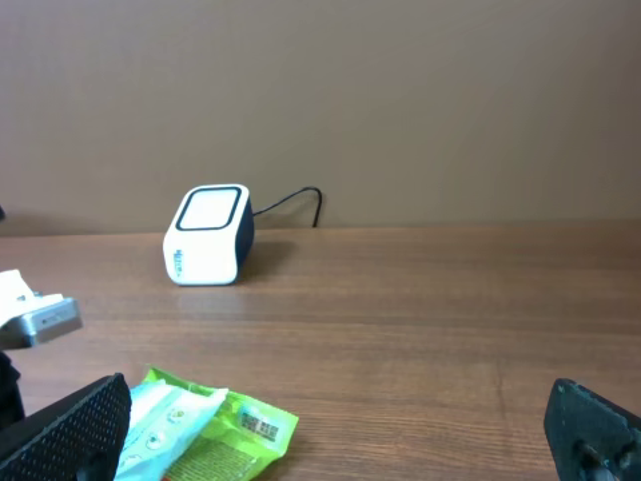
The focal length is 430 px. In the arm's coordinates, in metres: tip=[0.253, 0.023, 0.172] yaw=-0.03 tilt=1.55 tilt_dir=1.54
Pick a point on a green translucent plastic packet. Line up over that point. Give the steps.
Green translucent plastic packet: at (245, 436)
Where the gripper would land: below the image
Error right in the image ≈ -0.076 m
Error up in the image ≈ 0.132 m
Image right, in the arm's axes = (cos(yaw), sin(yaw)) = (cos(-0.03), sin(-0.03)) = (1.000, -0.030)
Image up, in the arm's axes = (-sin(yaw), cos(yaw)) = (0.030, 1.000)
Move = error right × image right + error up × image up = -0.076 × (1.000, -0.030) + 0.132 × (0.030, 1.000) = (-0.072, 0.134) m
Goal = tip + move = (0.253, 0.023) + (-0.072, 0.134) = (0.181, 0.157) m
Distance to move = √((-0.072)² + 0.134²) = 0.152 m
Lined up before the move (within 0.02 m)? 0.152 ≥ 0.02, so no
